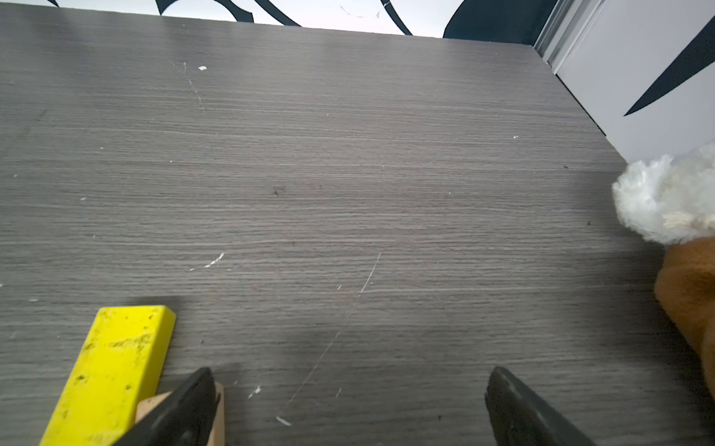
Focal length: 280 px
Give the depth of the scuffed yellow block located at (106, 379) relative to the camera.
11.7 centimeters
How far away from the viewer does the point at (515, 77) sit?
33.7 centimeters
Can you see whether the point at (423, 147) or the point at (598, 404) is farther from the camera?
The point at (423, 147)
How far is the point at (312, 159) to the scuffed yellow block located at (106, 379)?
16.6 centimeters
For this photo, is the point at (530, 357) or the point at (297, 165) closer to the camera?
The point at (530, 357)
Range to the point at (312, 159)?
22.2 centimeters
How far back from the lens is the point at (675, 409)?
13.9 centimeters
